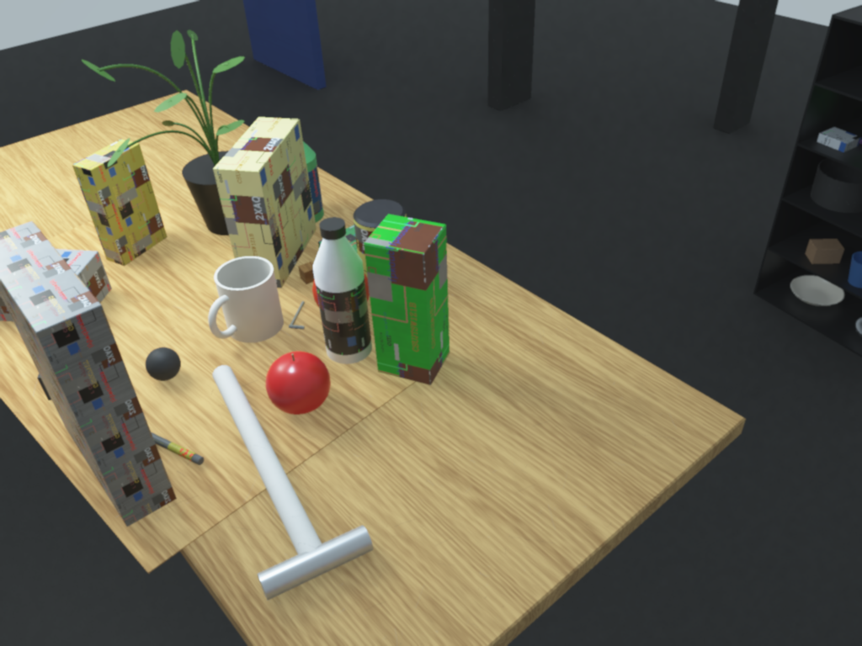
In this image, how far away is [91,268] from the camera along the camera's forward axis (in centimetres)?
108.3

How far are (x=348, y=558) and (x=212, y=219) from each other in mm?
676

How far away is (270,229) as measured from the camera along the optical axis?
106.1 cm

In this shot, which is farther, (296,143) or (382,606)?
(296,143)

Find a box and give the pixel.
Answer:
[409,297]

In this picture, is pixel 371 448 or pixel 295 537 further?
pixel 371 448

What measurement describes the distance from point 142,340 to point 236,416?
0.241 meters

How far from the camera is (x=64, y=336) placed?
653 millimetres

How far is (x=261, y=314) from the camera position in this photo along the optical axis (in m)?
1.006

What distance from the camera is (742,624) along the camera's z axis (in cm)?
164.2

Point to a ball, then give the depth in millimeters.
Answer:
(162, 363), 949 millimeters

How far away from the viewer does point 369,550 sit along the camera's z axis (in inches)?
29.73

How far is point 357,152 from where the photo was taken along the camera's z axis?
3.457 meters

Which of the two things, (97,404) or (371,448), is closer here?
(97,404)

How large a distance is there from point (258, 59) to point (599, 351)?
3920mm

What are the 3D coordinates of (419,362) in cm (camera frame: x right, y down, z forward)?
(-1.4, 4.9, 93.4)

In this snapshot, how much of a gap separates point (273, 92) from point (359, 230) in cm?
326.0

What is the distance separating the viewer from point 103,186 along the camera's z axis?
43.58 inches

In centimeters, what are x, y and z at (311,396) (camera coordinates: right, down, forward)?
(-13.7, 8.5, 88.3)
